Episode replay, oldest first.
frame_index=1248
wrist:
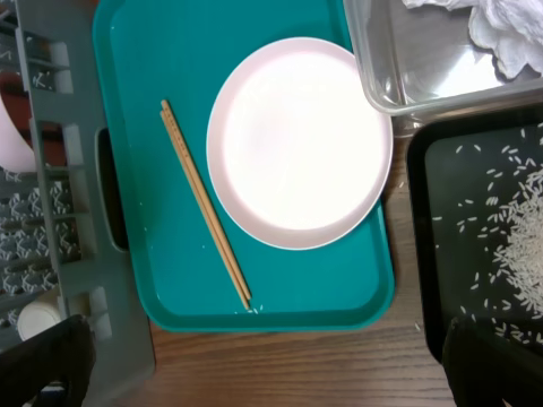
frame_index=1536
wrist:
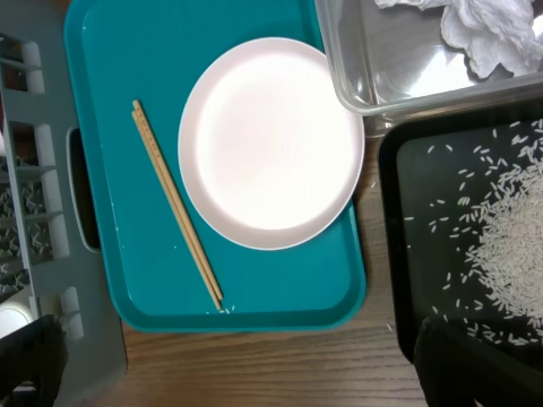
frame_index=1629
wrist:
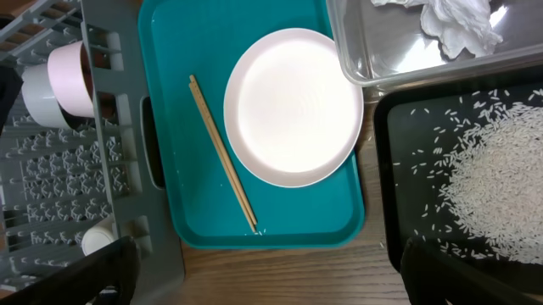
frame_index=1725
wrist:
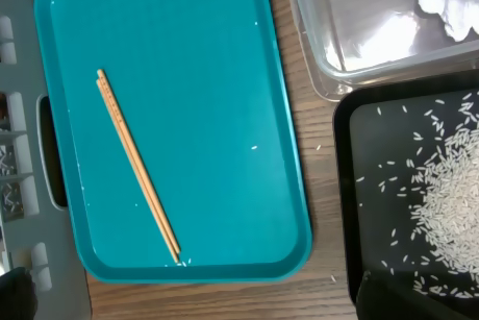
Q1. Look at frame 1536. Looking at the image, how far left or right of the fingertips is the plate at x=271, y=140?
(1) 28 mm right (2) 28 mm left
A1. (1)

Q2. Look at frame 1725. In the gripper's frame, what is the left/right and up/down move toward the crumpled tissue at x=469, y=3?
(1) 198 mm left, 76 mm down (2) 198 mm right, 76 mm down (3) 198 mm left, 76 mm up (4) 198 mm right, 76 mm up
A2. (4)

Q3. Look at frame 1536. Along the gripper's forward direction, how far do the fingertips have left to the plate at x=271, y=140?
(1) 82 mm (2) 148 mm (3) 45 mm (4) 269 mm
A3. (4)

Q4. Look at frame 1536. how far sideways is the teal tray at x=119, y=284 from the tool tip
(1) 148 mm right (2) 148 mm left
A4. (2)

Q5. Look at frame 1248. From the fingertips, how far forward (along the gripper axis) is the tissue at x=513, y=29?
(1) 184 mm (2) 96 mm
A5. (1)

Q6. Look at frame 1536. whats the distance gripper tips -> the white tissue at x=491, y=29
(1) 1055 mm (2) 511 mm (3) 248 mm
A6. (3)

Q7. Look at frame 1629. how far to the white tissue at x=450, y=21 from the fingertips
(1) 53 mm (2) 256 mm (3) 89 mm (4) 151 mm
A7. (2)

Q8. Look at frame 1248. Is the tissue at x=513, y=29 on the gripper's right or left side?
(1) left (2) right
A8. (2)

